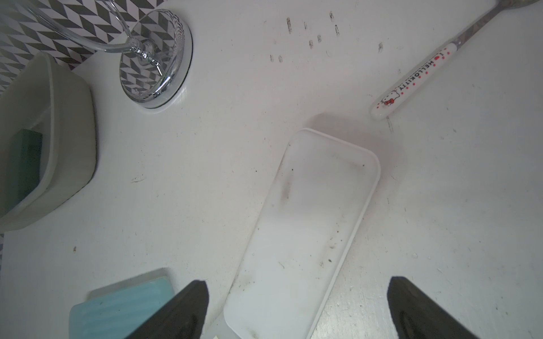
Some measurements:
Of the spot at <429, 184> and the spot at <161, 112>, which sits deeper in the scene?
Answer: The spot at <161, 112>
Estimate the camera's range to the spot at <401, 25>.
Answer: ~19.1 centimeters
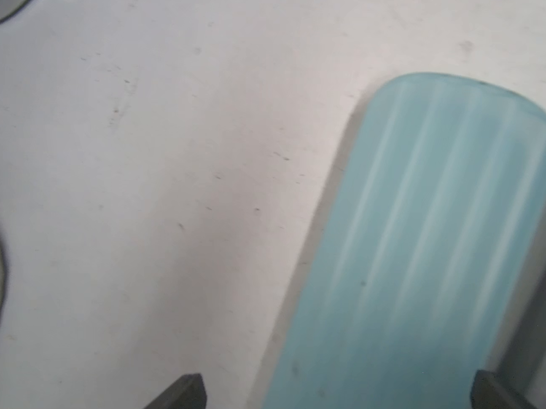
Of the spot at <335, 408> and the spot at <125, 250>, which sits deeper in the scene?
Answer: The spot at <125, 250>
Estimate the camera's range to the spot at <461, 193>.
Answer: ~10.3 centimeters
